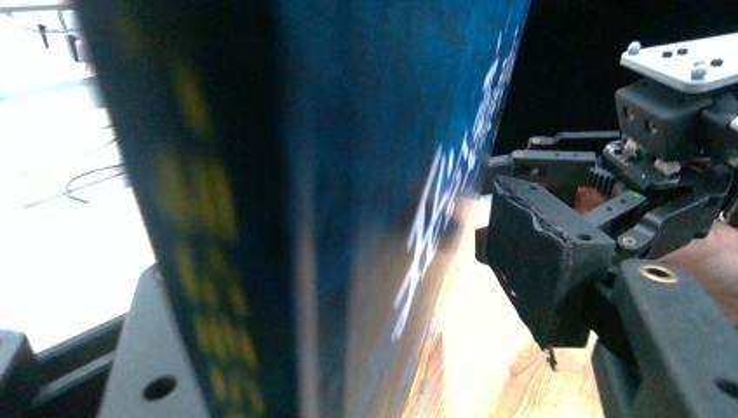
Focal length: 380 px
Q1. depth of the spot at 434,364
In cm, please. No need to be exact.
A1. 31 centimetres.

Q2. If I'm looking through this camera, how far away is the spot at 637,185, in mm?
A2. 199 millimetres.

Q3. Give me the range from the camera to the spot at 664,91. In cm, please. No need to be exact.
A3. 20 centimetres.

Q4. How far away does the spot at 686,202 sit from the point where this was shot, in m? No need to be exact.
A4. 0.18 metres.

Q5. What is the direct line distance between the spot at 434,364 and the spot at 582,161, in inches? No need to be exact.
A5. 7 inches.

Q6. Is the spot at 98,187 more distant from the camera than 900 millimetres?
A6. Yep.

